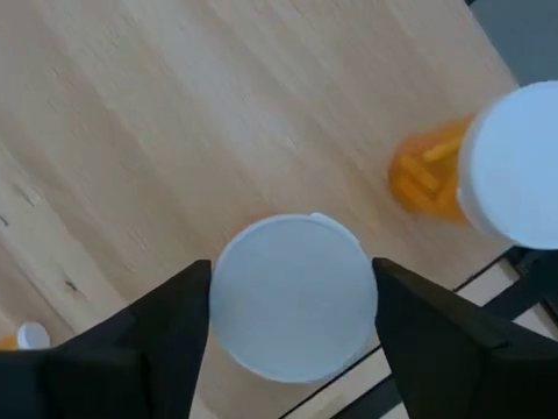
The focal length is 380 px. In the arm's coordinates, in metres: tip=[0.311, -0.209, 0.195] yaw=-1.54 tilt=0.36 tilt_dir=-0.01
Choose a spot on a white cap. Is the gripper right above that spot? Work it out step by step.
White cap: at (292, 298)
Going straight down, the gripper lands at: (291, 276)
Error right in the image ≈ -0.002 m
Error up in the image ≈ -0.002 m
Image right, in the arm's axes = (cos(yaw), sin(yaw)) = (cos(-1.54), sin(-1.54)) = (0.031, -1.000)
Image up, in the arm's axes = (-sin(yaw), cos(yaw)) = (1.000, 0.031)
Move = error right × image right + error up × image up = -0.002 × (0.031, -1.000) + (-0.002) × (1.000, 0.031) = (-0.002, 0.002) m
Target = tip + move = (0.311, -0.209) + (-0.002, 0.002) = (0.309, -0.207) m
Length of the move = √((-0.002)² + 0.002²) = 0.003 m
Lined up (within 0.02 m)? 0.003 < 0.02, so yes
